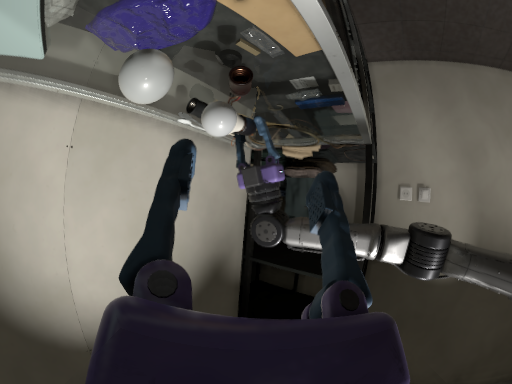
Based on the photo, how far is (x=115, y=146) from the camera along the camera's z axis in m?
0.430

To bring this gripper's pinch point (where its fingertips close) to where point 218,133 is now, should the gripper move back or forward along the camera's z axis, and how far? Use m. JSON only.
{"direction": "forward", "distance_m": 0.169}

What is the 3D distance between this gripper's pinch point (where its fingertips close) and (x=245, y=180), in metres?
0.233

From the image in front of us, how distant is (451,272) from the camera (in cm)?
20.8

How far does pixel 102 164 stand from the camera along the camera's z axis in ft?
1.327

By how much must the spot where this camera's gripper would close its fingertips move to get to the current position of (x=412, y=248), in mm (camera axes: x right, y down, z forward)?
(276, 112, 134)

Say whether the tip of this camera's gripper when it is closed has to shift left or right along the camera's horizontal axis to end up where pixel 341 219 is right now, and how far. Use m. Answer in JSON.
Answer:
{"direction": "right", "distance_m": 0.047}

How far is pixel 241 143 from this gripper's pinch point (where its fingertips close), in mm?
290

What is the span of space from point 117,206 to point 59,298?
0.314m

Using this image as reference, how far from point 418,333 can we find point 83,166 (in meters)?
1.900

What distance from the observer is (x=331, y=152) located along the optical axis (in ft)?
3.240

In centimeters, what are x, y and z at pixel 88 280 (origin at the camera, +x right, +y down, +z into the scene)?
(-44.1, 23.3, 36.3)

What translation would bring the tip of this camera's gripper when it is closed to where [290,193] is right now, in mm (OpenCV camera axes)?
(176, 21, 879)

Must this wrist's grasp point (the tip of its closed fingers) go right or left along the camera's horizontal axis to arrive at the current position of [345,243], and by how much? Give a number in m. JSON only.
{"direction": "right", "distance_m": 0.043}

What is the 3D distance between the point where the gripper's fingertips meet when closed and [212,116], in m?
0.192

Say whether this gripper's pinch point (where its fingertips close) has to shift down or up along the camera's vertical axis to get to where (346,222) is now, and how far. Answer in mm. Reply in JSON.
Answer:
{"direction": "down", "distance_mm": 30}

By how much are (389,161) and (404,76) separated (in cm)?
67.1

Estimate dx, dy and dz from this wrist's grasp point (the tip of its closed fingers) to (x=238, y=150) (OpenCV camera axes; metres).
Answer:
(-0.036, -0.073, 0.273)

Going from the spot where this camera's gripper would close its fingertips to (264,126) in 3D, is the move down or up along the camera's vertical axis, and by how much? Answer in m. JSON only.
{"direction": "up", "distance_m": 0.114}

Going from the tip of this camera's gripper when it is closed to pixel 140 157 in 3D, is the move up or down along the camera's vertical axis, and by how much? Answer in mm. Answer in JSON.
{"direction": "up", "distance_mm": 84}
